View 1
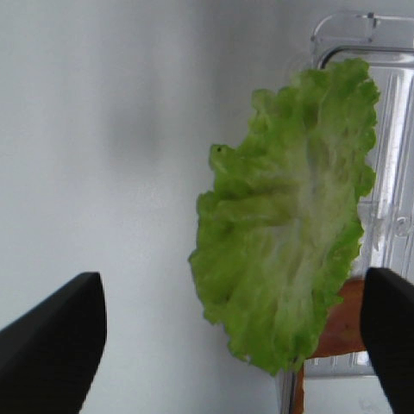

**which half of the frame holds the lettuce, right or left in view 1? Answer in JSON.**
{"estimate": "right"}

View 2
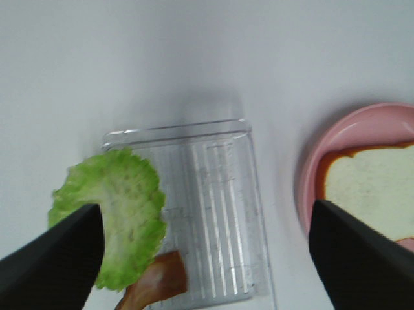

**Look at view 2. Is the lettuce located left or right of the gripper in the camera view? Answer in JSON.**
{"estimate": "left"}

